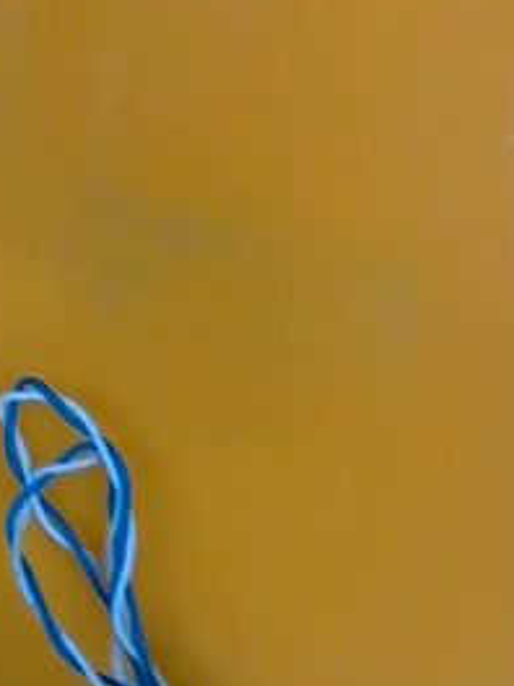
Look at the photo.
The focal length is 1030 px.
**What depth does the camera see the spot at pixel column 164, row 411 at in centimeters?**
~13.8 cm

**What's the range from the camera to the spot at pixel column 463, row 676 in centimeters?**
~14.7 cm

**What's the distance to the spot at pixel column 123, row 193 from the camera position in centimeters?**
~13.4 cm

**Work out how far the spot at pixel column 445, row 263 is from the camera's viewpoint. Report lengths in centimeters.**
~13.7 cm

**distance camera the spot at pixel column 260, row 656
Report lengths in centimeters.**
~14.5 cm

**Checking: how far is the spot at pixel column 458, row 292 from my camera right now in centimeters?**
~13.8 cm

**How far is the spot at pixel column 138, row 146 from me, looking through this camera in centimeters?**
~13.3 cm

